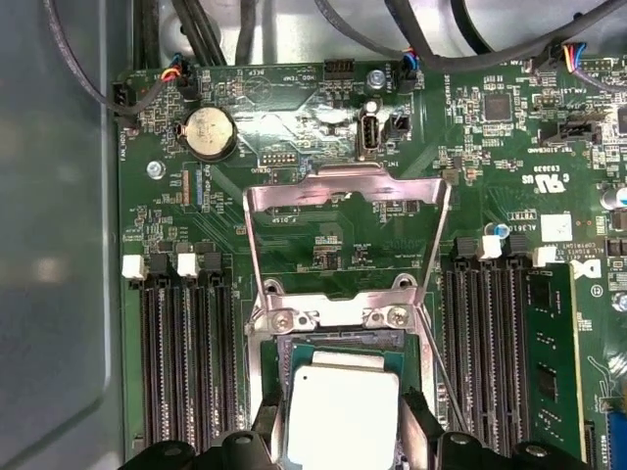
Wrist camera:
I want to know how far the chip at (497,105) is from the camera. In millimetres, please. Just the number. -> 165
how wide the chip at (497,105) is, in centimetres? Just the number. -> 1.1
